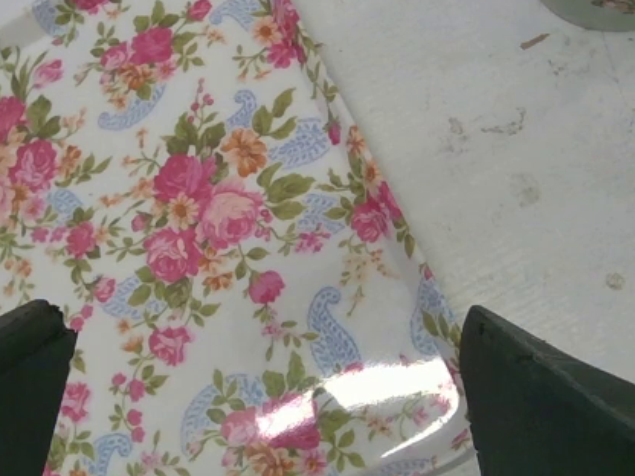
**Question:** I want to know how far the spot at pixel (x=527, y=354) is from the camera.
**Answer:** 11.1 cm

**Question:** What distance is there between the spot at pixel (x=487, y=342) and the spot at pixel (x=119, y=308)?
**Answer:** 21.1 cm

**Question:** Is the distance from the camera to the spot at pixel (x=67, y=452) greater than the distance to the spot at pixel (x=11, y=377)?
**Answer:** Yes

